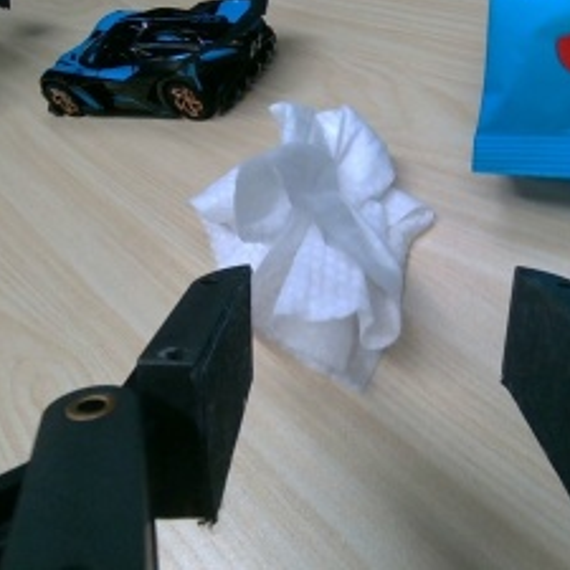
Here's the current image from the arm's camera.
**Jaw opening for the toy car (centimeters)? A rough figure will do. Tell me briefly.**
5 cm

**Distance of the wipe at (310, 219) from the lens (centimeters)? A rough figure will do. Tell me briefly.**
It's roughly 15 cm from the lens.

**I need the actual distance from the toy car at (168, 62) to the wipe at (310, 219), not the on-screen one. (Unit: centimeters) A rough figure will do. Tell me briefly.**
Best guess: 15 cm.

